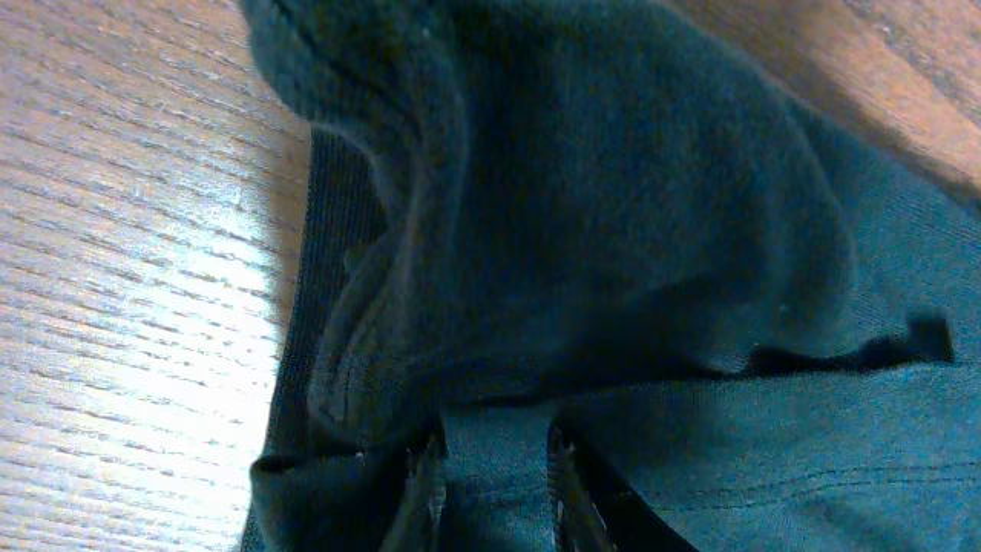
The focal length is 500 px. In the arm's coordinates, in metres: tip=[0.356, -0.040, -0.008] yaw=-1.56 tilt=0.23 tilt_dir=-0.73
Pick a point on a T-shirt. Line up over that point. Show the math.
T-shirt: pixel (655, 267)
Going straight down, the gripper lands at: (487, 443)
Error right in the picture ≈ 0.030 m
Error up in the picture ≈ 0.036 m
Picture right, in the arm's axes = (cos(yaw), sin(yaw)) = (cos(-1.56), sin(-1.56)) = (0.011, -1.000)
Picture up, in the arm's axes = (-sin(yaw), cos(yaw)) = (1.000, 0.011)
Move = error right × picture right + error up × picture up = 0.030 × (0.011, -1.000) + 0.036 × (1.000, 0.011) = (0.036, -0.030) m
Target = tip + move = (0.356, -0.040) + (0.036, -0.030) = (0.392, -0.070) m
Length of the move = √(0.036² + (-0.030)²) = 0.047 m
Already lined up (within 0.02 m)? 0.047 ≥ 0.02, so no
